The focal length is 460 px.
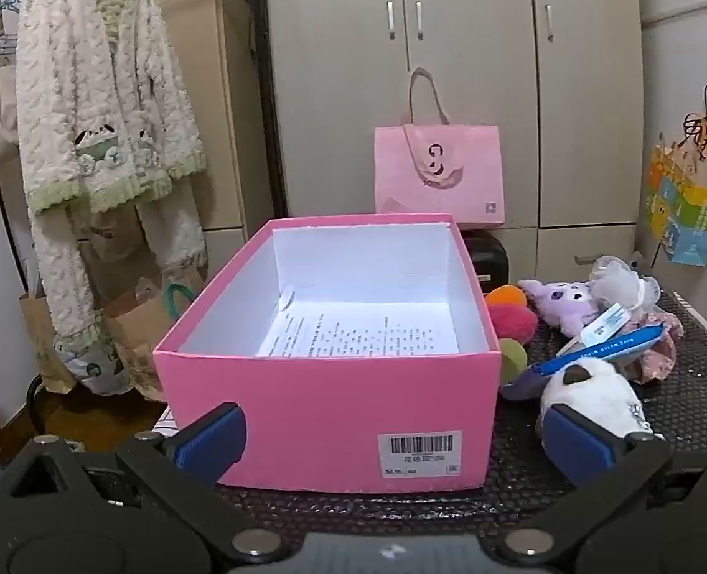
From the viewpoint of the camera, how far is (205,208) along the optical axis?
4.492 feet

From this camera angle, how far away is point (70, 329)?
0.928 m

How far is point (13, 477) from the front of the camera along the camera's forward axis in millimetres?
71

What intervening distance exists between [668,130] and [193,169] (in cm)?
129.2

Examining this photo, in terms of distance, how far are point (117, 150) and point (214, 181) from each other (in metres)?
0.411

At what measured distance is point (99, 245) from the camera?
53.66 inches

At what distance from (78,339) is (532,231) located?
123.0cm

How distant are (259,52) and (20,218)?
3.087ft

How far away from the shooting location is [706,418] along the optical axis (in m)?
0.293

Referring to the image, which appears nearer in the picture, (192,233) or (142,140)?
(142,140)

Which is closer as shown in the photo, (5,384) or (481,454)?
(481,454)

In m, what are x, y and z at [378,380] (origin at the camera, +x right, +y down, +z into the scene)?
(0.014, 0.051, 0.251)

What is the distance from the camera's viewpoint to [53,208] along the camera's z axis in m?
0.844

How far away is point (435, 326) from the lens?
486mm

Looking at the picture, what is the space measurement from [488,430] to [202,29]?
1325 millimetres

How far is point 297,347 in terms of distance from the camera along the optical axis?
47.0cm

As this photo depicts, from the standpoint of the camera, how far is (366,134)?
1.166 m

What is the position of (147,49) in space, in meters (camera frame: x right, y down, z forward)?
(-0.547, -0.619, 1.015)

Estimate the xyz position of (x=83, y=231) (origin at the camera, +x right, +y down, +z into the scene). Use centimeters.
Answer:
(-89.0, -18.5, 133.7)

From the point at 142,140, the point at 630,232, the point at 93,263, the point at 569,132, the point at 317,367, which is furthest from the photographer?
the point at 93,263

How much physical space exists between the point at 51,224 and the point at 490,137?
1.043 meters

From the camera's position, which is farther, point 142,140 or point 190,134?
point 190,134

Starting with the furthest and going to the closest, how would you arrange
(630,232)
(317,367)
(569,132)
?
(630,232), (569,132), (317,367)
